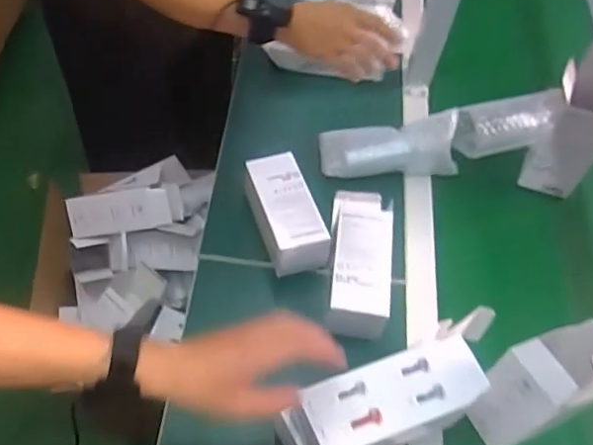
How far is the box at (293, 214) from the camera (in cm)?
82.6
